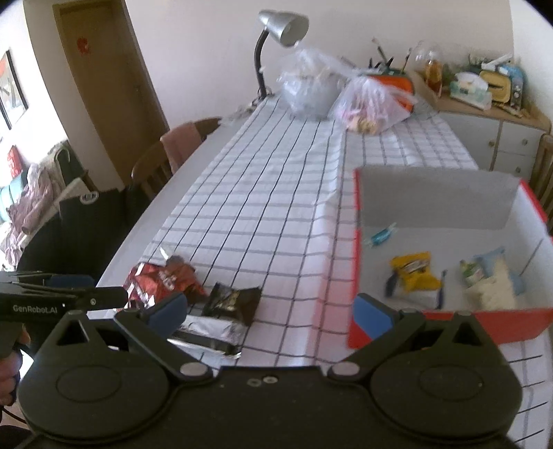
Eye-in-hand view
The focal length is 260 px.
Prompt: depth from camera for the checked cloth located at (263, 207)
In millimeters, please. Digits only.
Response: 481

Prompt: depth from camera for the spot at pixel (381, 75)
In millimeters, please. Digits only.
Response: 567

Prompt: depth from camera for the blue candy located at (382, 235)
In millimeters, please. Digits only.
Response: 354

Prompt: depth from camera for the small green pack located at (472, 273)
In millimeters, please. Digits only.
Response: 262

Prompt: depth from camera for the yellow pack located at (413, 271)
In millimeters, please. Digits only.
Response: 270

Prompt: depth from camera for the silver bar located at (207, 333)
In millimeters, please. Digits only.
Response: 294

